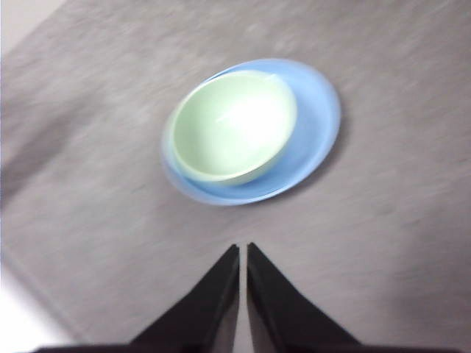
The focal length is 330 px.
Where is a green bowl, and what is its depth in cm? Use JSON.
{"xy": [232, 125], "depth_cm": 40.2}
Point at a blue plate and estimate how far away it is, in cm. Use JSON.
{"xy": [311, 141], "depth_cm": 37.1}
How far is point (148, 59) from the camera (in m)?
0.53
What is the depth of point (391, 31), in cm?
43.2
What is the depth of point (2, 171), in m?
0.48
